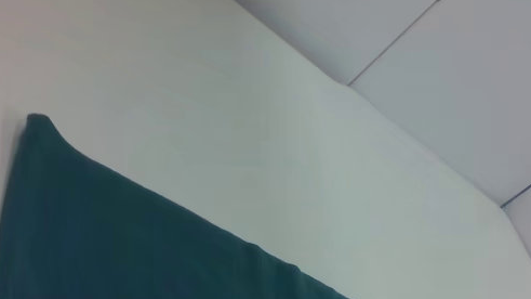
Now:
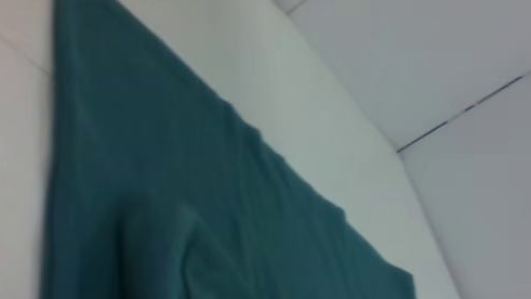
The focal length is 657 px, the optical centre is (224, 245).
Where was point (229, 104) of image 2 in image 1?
[255, 245]
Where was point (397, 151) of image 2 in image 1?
[500, 205]
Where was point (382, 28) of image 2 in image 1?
[460, 81]
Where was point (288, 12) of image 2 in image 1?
[350, 83]
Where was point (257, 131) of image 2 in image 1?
[294, 266]
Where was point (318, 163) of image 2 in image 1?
[386, 269]
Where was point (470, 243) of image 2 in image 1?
out of view
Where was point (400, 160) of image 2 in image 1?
[505, 215]
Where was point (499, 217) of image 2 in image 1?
out of view
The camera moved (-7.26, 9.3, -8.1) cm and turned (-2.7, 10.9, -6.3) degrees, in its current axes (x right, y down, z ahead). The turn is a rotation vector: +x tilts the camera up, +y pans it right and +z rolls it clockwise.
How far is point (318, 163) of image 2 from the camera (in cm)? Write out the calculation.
In image 1: (386, 269)
Lens distortion: small
With the camera's turn undone = (386, 269) rotated by (2.7, -10.9, 6.3) degrees = (256, 248)
Parallax in y = 248 - 163 = 85 px
Pixels from centre = 248 - 245 = 3 px
Depth = (focal length * move down - pixels from centre * move ahead) / parallax = (657 * 9.3 - 3 * (-8.1)) / 85 = (6110.1 - (-24.3)) / 85 = 6134.4 / 85 = 72.2 cm
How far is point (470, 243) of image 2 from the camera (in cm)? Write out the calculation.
In image 1: out of view, so can't triangulate
Estimated depth: about 107.6 cm
